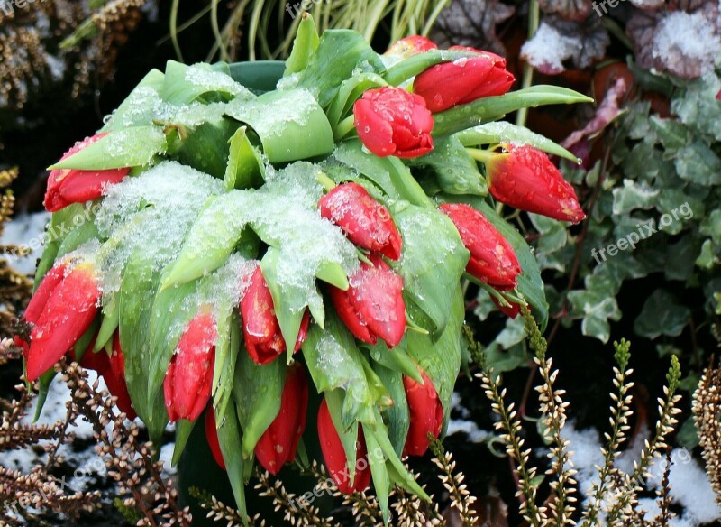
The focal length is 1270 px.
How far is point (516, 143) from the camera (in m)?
0.670
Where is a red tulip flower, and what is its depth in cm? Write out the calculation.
Location: (60, 315)
Edges: (29, 380), (86, 262)
Size in the image = √((86 − 29)² + (380 − 262)²) = 131 px
Real size ≈ 6.3 cm
Depth = focal length × real size ÷ size in the image = 1270 × 6.3 ÷ 131 = 61.1 cm
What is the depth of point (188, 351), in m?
0.575
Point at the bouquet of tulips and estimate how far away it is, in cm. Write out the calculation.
Location: (296, 251)
Edges: (25, 350), (566, 152)
Size in the image = √((566 − 25)² + (350 − 152)²) = 576 px
Real size ≈ 27.9 cm
Depth = focal length × real size ÷ size in the image = 1270 × 27.9 ÷ 576 = 61.5 cm
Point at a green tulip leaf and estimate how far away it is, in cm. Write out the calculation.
Location: (140, 340)
Edges: (132, 257), (152, 441)
Size in the image = √((152 − 132)² + (441 − 257)²) = 185 px
Real size ≈ 8.9 cm
Depth = focal length × real size ÷ size in the image = 1270 × 8.9 ÷ 185 = 61.1 cm
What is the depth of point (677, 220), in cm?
90.4
